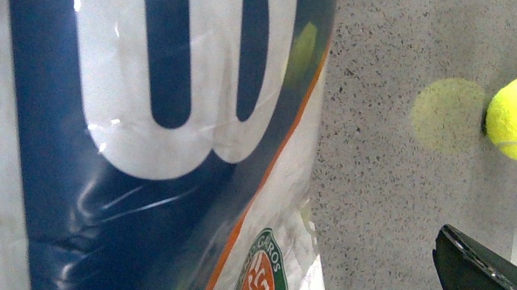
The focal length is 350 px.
Question: Estimate how much forward motion is left before the fingertips draw even with the tennis ball near x=510, y=113. I need it in centimetres.
Answer: 17.0

Question: Relative to where the hand is now, is the tennis ball near x=510, y=113 left or right?
Answer: right

